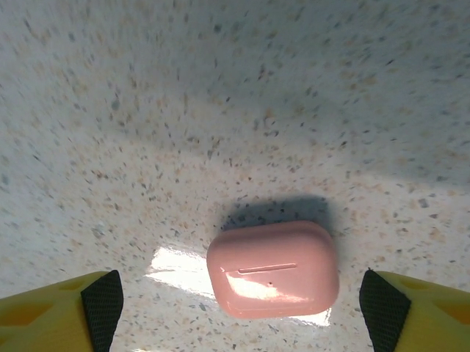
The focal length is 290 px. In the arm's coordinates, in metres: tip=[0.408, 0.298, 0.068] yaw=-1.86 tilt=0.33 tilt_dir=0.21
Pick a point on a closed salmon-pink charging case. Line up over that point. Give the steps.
Closed salmon-pink charging case: at (273, 268)
Spot straight below the gripper: (253, 243)
Error right in the picture ~ 0.009 m
Error up in the picture ~ -0.011 m
Picture right, in the arm's axes = (cos(yaw), sin(yaw)) = (cos(-1.86), sin(-1.86)) = (-0.285, -0.958)
Picture up, in the arm's axes = (-sin(yaw), cos(yaw)) = (0.958, -0.285)
Move = error right * picture right + error up * picture up = 0.009 * (-0.285, -0.958) + (-0.011) * (0.958, -0.285) = (-0.013, -0.005) m
Target = tip + move = (0.408, 0.298) + (-0.013, -0.005) = (0.395, 0.293) m
Length of the move = sqrt((-0.013)**2 + (-0.005)**2) = 0.014 m
Lined up already (within 0.02 m)? 0.014 < 0.02, so yes
